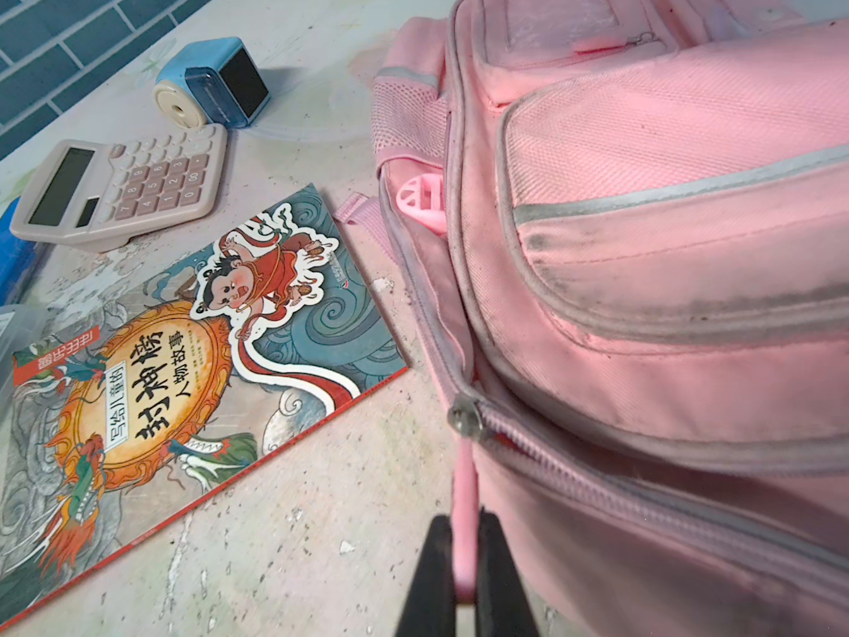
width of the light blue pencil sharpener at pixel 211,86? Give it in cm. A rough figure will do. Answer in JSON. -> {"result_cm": 10}
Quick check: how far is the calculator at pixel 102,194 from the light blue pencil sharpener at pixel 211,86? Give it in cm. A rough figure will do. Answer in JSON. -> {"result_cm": 13}
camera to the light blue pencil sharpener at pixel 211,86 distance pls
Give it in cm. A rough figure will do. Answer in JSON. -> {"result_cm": 39}
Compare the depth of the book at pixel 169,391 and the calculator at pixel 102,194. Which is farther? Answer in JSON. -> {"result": "calculator"}
